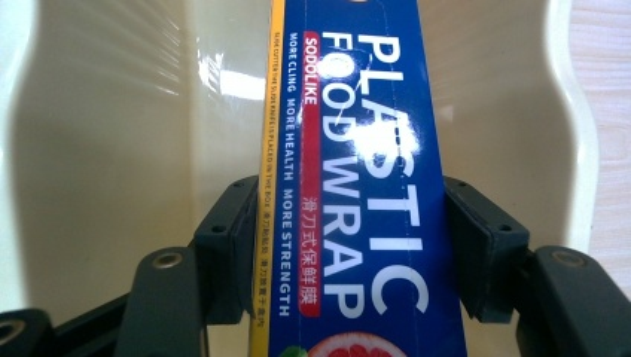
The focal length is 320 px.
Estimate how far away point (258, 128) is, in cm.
22.6
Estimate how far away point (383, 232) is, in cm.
8.3
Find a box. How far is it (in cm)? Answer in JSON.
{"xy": [356, 295], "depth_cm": 7.6}
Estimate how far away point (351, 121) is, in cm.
9.4
